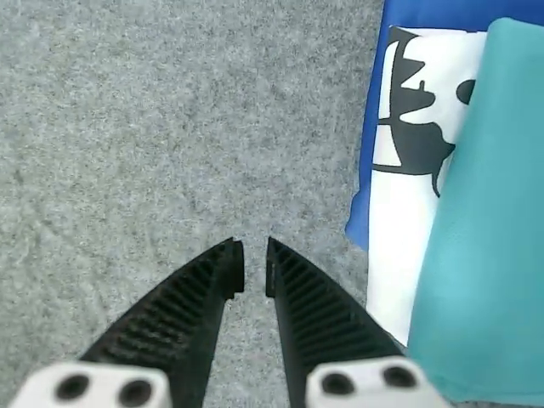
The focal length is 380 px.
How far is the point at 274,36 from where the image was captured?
0.201m

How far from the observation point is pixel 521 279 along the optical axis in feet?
0.481

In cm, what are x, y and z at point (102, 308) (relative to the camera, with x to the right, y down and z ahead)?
(-10.2, 6.8, 23.9)

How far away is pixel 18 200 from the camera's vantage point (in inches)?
9.18

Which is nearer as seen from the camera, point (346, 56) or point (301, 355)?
point (301, 355)

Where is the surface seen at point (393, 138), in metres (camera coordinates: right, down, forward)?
(0.053, -0.025, 0.161)

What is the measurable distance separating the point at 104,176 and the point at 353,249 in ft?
0.485

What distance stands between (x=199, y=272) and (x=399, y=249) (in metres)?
0.095

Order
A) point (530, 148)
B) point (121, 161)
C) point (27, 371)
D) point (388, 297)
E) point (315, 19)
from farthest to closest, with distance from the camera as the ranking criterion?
point (27, 371) → point (121, 161) → point (315, 19) → point (388, 297) → point (530, 148)

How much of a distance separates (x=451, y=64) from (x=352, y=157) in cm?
6.9

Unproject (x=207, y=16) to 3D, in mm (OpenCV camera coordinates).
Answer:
(-31, -96, 203)

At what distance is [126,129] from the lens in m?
0.218

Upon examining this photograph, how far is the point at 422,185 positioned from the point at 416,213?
0.012m

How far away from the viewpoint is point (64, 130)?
222 millimetres

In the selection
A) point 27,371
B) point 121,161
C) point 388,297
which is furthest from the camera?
point 27,371

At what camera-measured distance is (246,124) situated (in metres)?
0.210

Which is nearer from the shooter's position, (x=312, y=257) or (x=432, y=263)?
(x=432, y=263)

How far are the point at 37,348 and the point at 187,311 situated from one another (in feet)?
0.693

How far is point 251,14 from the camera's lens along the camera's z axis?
7.90 inches

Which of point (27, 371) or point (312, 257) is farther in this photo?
point (27, 371)

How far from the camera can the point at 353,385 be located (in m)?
0.074

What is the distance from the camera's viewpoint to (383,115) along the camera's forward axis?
0.164 metres

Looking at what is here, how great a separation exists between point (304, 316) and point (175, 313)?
3.2cm
